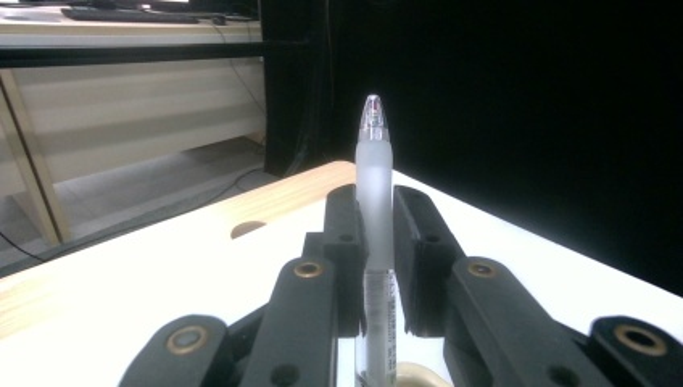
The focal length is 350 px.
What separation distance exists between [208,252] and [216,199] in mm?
1338

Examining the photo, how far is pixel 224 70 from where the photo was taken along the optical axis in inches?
59.55

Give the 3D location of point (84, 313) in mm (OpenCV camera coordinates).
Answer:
(-198, 93, 268)

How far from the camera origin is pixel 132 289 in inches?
11.57

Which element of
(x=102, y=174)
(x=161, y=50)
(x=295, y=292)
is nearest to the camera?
(x=295, y=292)

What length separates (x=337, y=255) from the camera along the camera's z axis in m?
0.076

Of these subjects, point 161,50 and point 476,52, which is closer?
point 476,52

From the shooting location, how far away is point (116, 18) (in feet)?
3.926

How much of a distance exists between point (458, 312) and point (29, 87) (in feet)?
4.617

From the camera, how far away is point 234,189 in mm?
1702

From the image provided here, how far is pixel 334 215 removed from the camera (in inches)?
3.45

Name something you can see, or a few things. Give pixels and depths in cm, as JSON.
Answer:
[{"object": "pen", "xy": [374, 176], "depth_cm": 9.3}]

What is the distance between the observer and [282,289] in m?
0.063

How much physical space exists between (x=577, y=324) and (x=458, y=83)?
725mm

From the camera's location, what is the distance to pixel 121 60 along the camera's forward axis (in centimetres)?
85.3

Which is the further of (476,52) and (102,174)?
(102,174)

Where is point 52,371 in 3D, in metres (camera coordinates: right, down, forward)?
(-0.189, 0.117, 0.227)

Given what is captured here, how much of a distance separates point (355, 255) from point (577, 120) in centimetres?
85.6
